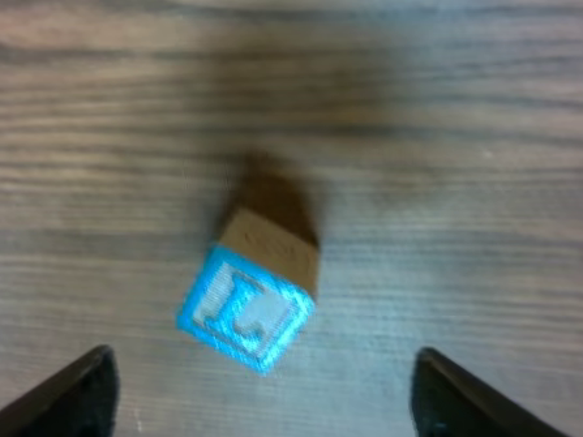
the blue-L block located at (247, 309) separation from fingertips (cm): 1.9
